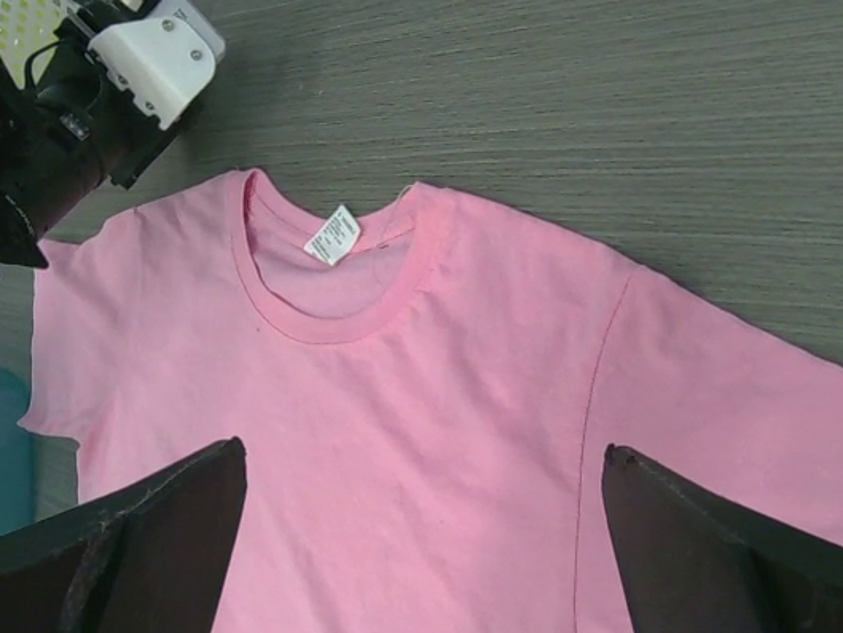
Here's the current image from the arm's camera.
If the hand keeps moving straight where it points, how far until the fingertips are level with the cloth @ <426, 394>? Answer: Approximately 149 millimeters.
